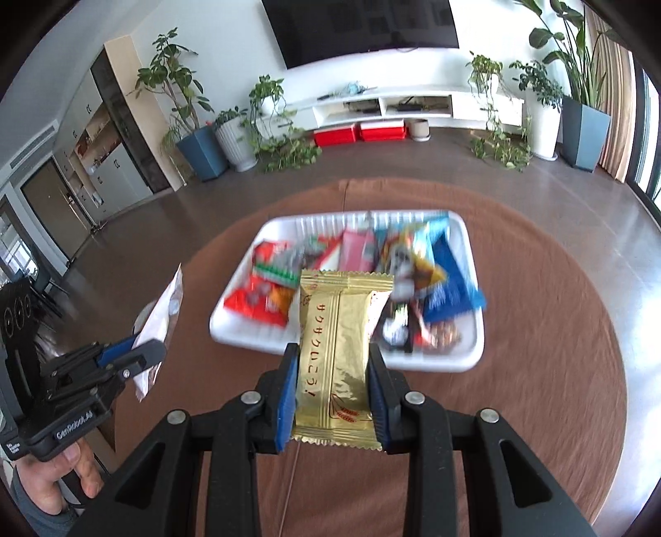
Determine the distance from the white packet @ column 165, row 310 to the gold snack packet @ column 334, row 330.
approx. 127 millimeters
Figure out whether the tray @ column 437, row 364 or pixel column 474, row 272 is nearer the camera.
the tray @ column 437, row 364
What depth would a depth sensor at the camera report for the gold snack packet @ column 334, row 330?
approx. 112 millimeters
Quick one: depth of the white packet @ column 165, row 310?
approx. 152 millimeters
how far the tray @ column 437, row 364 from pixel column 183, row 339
approx. 317 millimeters
